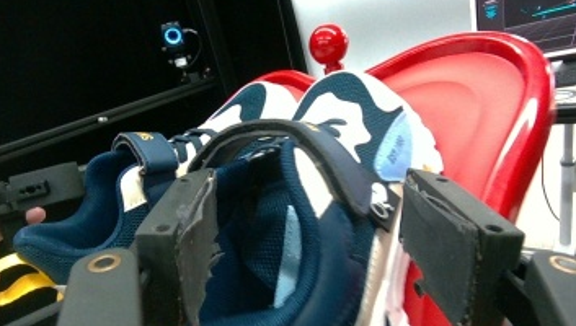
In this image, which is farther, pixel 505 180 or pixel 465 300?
pixel 505 180

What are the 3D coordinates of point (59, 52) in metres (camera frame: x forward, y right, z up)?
(1.034, -0.676, 0.326)

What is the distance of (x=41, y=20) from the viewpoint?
99.9cm

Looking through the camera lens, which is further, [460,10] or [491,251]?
[460,10]

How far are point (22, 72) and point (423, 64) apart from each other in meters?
1.103

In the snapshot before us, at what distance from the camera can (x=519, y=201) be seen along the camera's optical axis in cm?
17.3

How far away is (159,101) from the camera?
1.249 meters

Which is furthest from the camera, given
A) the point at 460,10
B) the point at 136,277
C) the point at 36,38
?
the point at 460,10

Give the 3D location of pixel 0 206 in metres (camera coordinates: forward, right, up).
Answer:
(0.217, -0.182, -0.027)

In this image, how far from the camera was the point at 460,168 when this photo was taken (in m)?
0.191

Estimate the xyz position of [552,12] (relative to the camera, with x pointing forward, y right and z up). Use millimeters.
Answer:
(1228, 890, 508)

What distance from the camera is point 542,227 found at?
1655 mm

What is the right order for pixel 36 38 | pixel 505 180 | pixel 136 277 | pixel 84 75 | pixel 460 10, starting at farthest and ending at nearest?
1. pixel 460 10
2. pixel 84 75
3. pixel 36 38
4. pixel 505 180
5. pixel 136 277

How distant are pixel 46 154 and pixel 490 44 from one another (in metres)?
1.119

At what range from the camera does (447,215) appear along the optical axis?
0.076 metres

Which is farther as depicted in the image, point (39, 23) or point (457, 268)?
point (39, 23)

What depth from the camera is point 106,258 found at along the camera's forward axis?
0.068 metres

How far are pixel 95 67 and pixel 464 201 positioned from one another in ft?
4.147

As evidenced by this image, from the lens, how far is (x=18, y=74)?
0.954 metres

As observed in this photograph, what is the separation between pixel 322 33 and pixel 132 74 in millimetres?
1107

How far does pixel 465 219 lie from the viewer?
0.073 m

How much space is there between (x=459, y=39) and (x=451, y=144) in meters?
0.083

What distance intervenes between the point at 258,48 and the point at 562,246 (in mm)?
1501
